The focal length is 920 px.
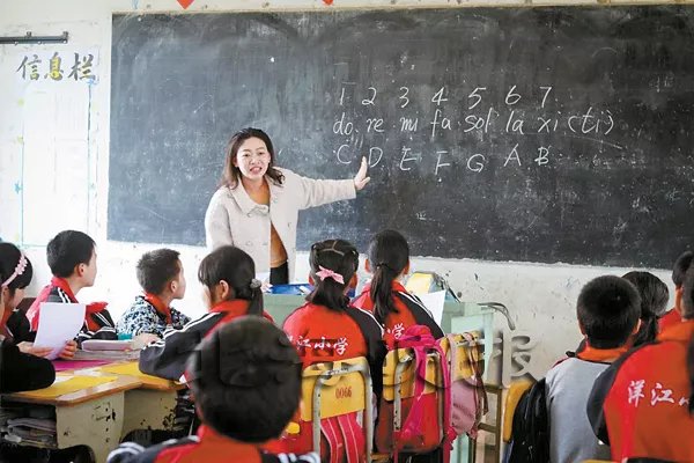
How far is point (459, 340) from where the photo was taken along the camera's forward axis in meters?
3.10

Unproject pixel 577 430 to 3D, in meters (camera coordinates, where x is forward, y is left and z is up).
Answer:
(2.28, -0.57, -0.49)

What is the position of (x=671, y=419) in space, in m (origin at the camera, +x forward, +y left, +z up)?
(1.91, -0.67, -0.39)

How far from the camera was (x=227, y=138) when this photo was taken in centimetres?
506

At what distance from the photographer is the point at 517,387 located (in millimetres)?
2336

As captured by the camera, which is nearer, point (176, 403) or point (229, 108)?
point (176, 403)

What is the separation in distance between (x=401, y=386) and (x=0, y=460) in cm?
121

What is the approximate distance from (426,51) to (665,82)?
3.84 feet

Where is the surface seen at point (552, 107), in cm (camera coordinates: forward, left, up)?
(449, -100, 61)

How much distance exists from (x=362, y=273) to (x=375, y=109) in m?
0.89

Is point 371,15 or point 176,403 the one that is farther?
point 371,15

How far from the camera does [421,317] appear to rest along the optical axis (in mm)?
3152

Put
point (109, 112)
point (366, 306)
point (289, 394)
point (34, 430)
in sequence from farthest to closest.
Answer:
point (109, 112) → point (366, 306) → point (34, 430) → point (289, 394)

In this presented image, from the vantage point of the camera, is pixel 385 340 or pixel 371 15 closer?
pixel 385 340

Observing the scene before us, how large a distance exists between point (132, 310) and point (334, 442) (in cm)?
111

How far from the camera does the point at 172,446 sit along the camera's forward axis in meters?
1.41

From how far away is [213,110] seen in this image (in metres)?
5.08

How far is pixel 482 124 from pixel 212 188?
1.54 meters

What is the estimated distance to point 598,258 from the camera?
4.44 m

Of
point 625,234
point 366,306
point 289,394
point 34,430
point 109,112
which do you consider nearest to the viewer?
point 289,394

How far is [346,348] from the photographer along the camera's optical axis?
2.79 m

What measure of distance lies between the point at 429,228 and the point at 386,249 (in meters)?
1.49

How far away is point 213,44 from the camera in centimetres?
508
